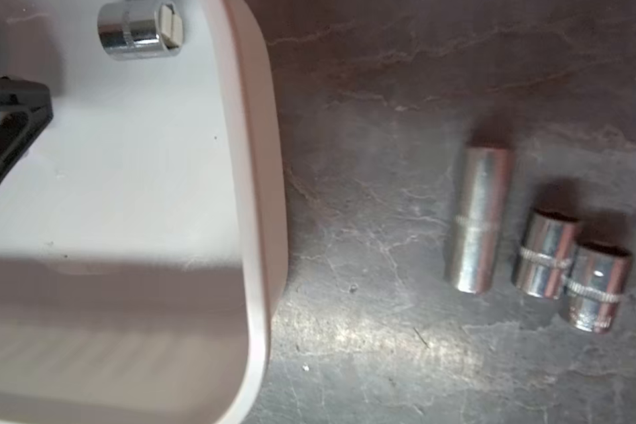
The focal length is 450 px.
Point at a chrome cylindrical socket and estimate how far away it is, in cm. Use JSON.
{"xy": [546, 251], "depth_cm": 14.7}
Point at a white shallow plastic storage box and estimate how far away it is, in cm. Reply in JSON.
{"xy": [91, 331], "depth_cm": 21.9}
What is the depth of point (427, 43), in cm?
15.4
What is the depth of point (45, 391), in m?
0.182
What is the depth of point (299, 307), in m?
0.196
